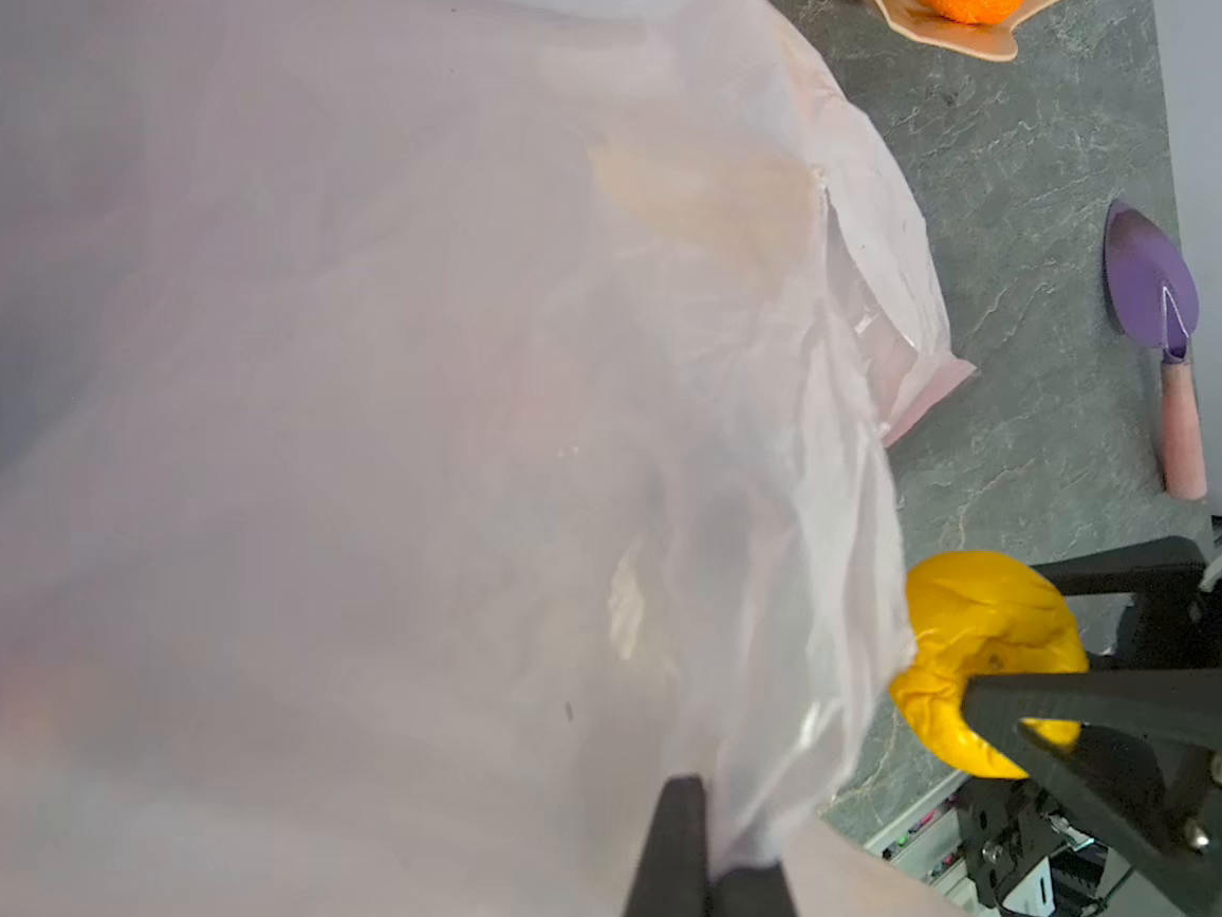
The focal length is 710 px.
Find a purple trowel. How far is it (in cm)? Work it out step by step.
Pixel: (1155, 300)
Edge pixels: (1125, 203), (1206, 471)
Size in pixels = √((1206 − 1125)² + (471 − 203)²) = 280 px
Actual size ≈ 20.2 cm
Distance = focal length × actual size ÷ size in pixels = 710 × 20.2 ÷ 280 = 51.2 cm
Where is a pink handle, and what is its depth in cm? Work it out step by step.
Pixel: (1177, 376)
Edge pixels: (1171, 363), (1188, 499)
Size in pixels = √((1188 − 1171)² + (499 − 363)²) = 137 px
Actual size ≈ 10.0 cm
Distance = focal length × actual size ÷ size in pixels = 710 × 10.0 ÷ 137 = 51.8 cm
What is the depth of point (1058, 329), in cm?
48.5
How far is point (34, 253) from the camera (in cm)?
19.4
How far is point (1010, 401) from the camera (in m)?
0.454
